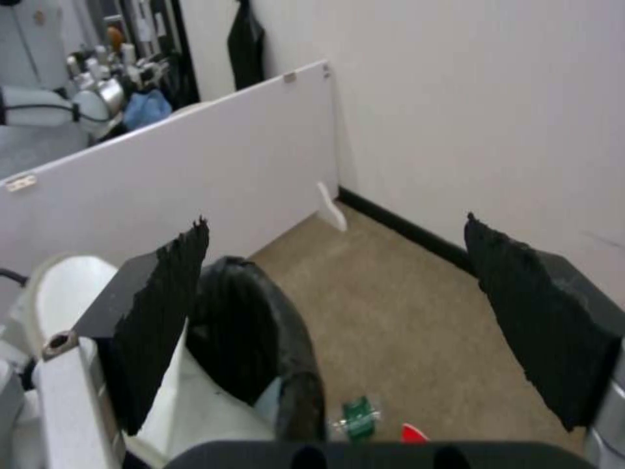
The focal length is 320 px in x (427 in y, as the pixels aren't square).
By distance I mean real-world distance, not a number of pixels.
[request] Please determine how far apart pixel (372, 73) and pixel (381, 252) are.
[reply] 0.425 meters
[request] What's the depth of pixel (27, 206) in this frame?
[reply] 0.679 meters
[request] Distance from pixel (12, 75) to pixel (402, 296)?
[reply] 1.152 meters
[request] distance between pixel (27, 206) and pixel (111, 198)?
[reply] 0.155 meters
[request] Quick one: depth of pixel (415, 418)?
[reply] 0.682 meters
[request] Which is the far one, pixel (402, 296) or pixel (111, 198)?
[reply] pixel (402, 296)
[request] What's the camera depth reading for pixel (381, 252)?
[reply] 1.058 meters
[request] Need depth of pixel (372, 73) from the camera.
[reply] 0.981 meters
